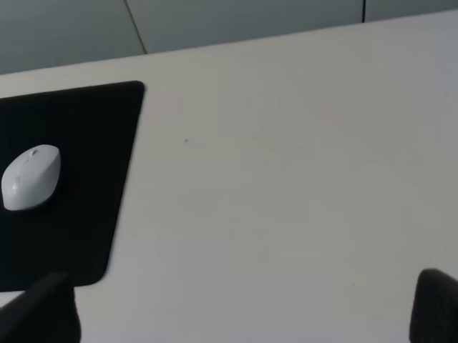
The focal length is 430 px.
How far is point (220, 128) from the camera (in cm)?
54.5
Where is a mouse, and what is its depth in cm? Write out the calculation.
Pixel: (31, 178)
Endpoints: (31, 148), (31, 209)
Apparent span = 209 - 148 = 61 px
Physical span ~ 7.7 cm
Depth = focal length * physical span / apparent span = 430 * 7.7 / 61 = 54.3 cm
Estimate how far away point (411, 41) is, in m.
0.581
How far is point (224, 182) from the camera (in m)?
0.492
